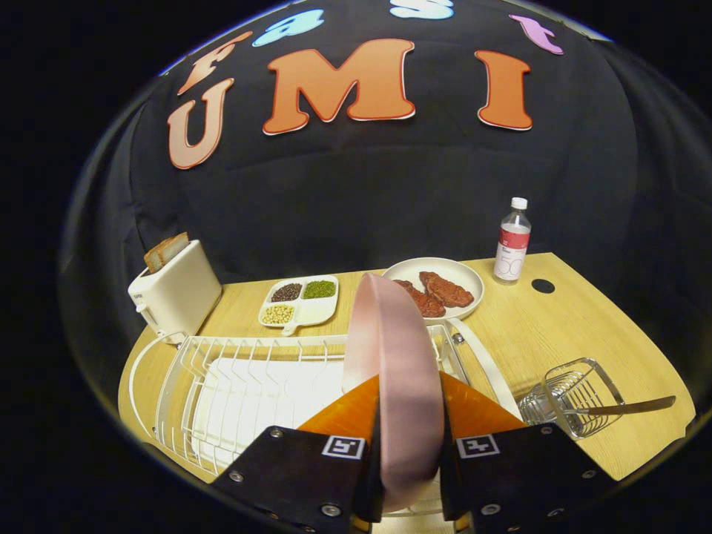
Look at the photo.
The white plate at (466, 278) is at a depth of 44.6 cm.
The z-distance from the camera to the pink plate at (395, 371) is 9.3 cm.
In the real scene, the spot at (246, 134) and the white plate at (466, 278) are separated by 63.5 cm, point to point.
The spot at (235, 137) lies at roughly 46.2 cm from the camera.
